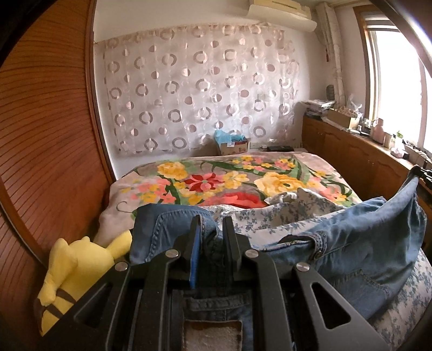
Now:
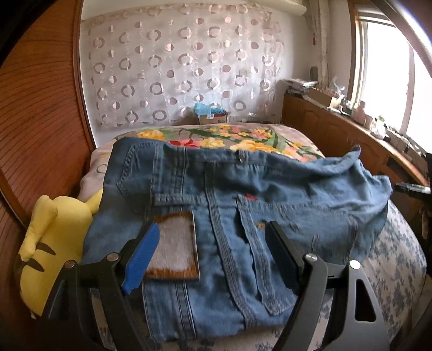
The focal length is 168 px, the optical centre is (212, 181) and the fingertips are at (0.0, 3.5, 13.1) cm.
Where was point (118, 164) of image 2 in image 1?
[146, 236]
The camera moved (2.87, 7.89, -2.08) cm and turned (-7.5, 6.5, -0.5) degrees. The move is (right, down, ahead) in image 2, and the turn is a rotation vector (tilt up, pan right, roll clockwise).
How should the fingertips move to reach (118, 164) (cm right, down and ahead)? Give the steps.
In image 1: (146, 236)
Lens distortion: too large to triangulate
Depth by eye: about 24.1 cm
Right of the camera: about -15.1 cm
Down from the camera: about -2.8 cm
From the fingertips = (right, down, depth) - fingertips = (-15.1, -2.8, 24.1) - (0.0, 3.5, 13.1) = (-15.1, -6.3, 11.0) cm
Is that point where the fingertips would close? no
